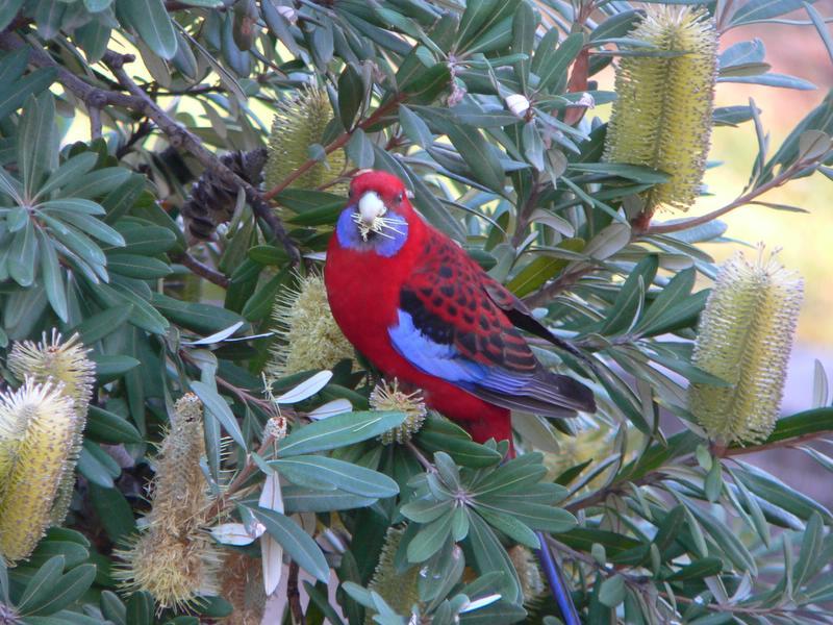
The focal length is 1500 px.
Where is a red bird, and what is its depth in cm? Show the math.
Location: (436, 317)
Endpoints: (338, 217), (543, 415)
Span in pixels = √((543 - 338)² + (415 - 217)²) = 285 px
Physical span ≈ 17.3 cm
Distance from the camera = focal length · physical span / span in pixels = 1500 · 17.3 / 285 = 91.1 cm
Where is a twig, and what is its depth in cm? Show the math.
Location: (730, 205)
Endpoints: (636, 234), (815, 159)
Span in pixels = √((815 - 636)² + (234 - 159)²) = 194 px
Physical span ≈ 11.6 cm
Distance from the camera = focal length · physical span / span in pixels = 1500 · 11.6 / 194 = 89.7 cm
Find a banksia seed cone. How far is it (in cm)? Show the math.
Location: (176, 520)
Endpoints: (168, 605), (188, 393)
Span in pixels = √((188 - 168)² + (605 - 393)²) = 213 px
Physical span ≈ 10.2 cm
Distance from the camera = focal length · physical span / span in pixels = 1500 · 10.2 / 213 = 71.8 cm
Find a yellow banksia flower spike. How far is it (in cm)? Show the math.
Location: (667, 104)
Endpoints: (649, 217), (676, 6)
Span in pixels = √((676 - 649)² + (217 - 6)²) = 213 px
Physical span ≈ 11.9 cm
Distance from the camera = focal length · physical span / span in pixels = 1500 · 11.9 / 213 = 83.8 cm
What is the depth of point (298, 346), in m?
0.822
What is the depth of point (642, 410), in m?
0.887
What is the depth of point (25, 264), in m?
0.729
